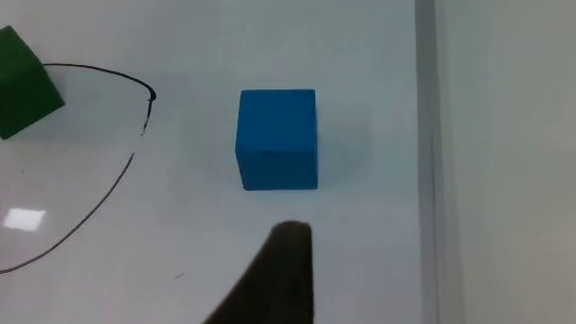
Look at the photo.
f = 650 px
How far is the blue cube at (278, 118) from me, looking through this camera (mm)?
Close to 403 millimeters.

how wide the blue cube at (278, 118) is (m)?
It measures about 0.049 meters.

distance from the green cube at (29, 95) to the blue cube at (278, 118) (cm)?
18.8 centimeters or so.

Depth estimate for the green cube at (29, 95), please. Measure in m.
0.459 meters or so.

